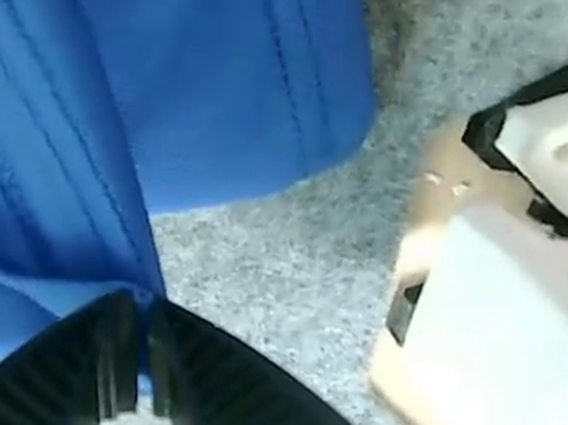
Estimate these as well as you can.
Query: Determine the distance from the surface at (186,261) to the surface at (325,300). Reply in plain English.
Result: Taking depth into account, the surface at (186,261) and the surface at (325,300) are 37 mm apart.
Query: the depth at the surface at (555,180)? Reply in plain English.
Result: From where the picture was taken, the surface at (555,180) is about 182 mm away.
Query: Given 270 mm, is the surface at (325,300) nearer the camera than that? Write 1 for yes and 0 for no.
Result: 1
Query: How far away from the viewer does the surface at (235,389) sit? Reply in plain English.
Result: The camera sees the surface at (235,389) at a depth of 108 mm.
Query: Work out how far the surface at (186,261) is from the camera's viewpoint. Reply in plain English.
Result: The depth of the surface at (186,261) is 187 mm.
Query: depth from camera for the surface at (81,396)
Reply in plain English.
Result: From the lens, the surface at (81,396) is about 104 mm away.
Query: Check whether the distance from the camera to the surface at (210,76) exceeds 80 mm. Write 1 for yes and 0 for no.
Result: 1
